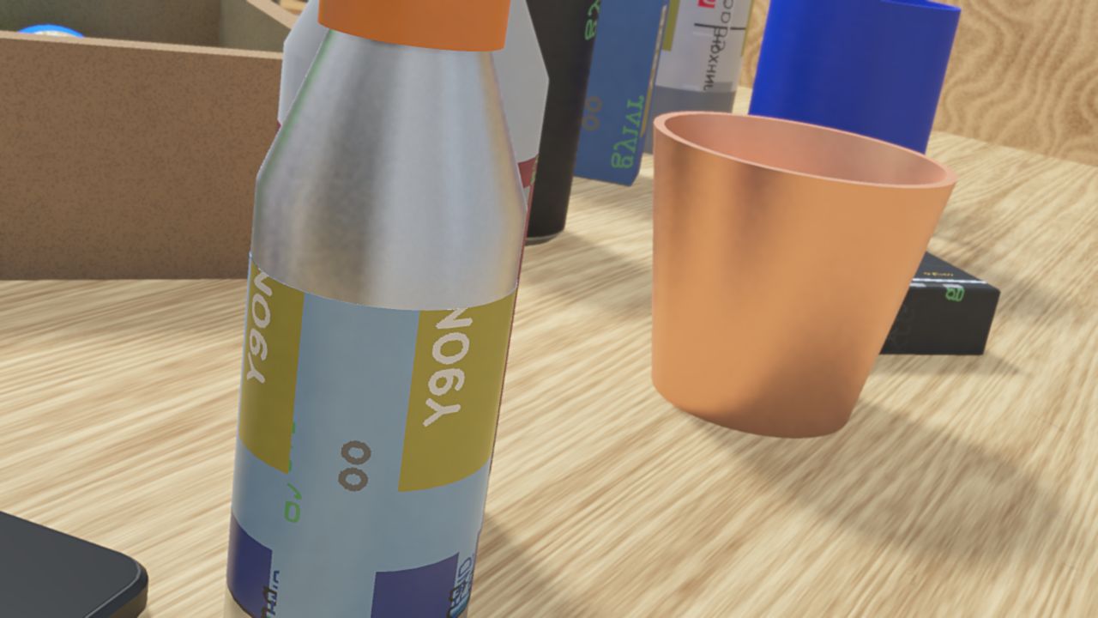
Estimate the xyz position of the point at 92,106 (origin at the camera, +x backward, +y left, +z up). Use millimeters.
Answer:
(-381, 139, 62)

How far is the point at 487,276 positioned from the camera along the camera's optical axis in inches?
7.83

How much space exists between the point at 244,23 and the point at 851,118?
0.865 feet

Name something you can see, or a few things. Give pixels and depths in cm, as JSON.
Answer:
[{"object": "cup", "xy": [780, 265], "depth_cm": 33.7}]

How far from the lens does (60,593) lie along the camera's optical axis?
22.5 centimetres

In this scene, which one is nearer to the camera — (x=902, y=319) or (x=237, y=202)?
(x=237, y=202)

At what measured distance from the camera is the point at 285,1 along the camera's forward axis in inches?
70.86

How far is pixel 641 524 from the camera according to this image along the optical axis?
0.985 ft

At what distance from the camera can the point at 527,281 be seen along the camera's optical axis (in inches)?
18.36

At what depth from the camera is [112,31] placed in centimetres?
55.4

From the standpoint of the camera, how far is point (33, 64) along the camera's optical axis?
1.214 ft

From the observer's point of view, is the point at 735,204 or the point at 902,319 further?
the point at 902,319

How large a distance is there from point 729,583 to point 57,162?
0.241 metres

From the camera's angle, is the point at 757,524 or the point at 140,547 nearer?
the point at 140,547

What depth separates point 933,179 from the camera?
370 mm

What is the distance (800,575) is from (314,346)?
14.4 centimetres

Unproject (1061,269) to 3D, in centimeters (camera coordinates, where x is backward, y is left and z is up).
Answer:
(-61.4, -25.2, 2.0)

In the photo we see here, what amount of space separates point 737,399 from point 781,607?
93 millimetres
